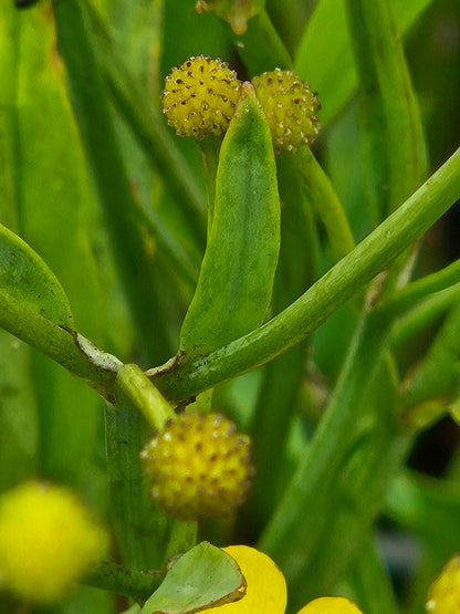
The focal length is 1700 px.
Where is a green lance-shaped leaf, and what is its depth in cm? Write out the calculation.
Pixel: (238, 236)
Edges: (218, 346), (251, 85)
Apparent span = sqrt((251 - 218)**2 + (346 - 85)**2) = 263 px
Actual span ~ 2.7 cm
Depth = focal length * actual span / apparent span = 1700 * 2.7 / 263 = 17.5 cm
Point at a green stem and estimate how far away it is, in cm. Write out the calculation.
Pixel: (132, 491)
Edges: (118, 405), (145, 569)
Apparent span = sqrt((145 - 118)**2 + (569 - 405)**2) = 166 px
Actual span ~ 1.8 cm
Depth = focal length * actual span / apparent span = 1700 * 1.8 / 166 = 18.4 cm
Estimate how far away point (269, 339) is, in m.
0.169
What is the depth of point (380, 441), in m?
0.217
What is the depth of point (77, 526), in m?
0.175
